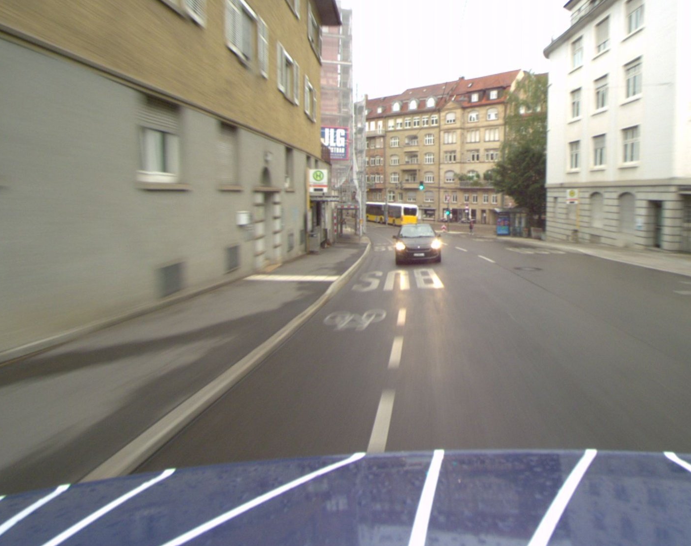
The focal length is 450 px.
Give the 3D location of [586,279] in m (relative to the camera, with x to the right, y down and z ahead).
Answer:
(6.34, 0.22, 10.82)

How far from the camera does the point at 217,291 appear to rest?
1019 centimetres

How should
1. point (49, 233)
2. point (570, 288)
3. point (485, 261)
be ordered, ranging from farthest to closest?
1. point (485, 261)
2. point (570, 288)
3. point (49, 233)

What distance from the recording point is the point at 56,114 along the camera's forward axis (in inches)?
234

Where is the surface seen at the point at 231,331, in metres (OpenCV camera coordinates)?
(-1.55, 0.83, 7.26)

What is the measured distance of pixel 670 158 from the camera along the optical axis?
56.1 ft

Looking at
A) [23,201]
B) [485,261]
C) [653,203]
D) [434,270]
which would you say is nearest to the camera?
[23,201]

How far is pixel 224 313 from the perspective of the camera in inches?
334

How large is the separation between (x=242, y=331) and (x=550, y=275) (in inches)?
334

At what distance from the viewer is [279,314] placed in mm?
8495

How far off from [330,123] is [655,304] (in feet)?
86.6

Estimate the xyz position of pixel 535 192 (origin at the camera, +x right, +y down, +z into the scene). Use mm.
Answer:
(17134, -7044, 37149)

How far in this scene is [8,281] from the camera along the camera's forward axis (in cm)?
552

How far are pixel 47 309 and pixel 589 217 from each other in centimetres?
2711

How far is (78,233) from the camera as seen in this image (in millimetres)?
6420

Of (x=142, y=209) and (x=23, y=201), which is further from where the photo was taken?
(x=142, y=209)

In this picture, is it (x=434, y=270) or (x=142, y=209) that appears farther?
(x=434, y=270)

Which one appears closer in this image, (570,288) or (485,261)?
(570,288)

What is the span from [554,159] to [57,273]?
31815 mm

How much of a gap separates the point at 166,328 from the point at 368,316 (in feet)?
10.2

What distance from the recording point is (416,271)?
15.3m

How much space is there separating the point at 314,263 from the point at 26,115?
11346 mm

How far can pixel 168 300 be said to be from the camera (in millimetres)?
8466
